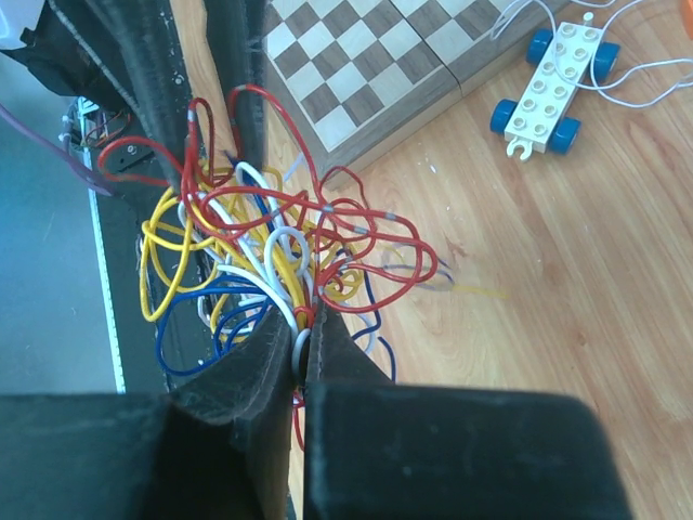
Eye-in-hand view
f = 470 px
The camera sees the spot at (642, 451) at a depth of 32.0 cm.
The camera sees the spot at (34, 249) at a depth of 55.7 cm.
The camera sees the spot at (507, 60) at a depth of 39.1 cm.
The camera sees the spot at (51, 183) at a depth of 56.9 cm.
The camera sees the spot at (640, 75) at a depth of 36.4 cm.
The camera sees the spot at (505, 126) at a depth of 37.0 cm.
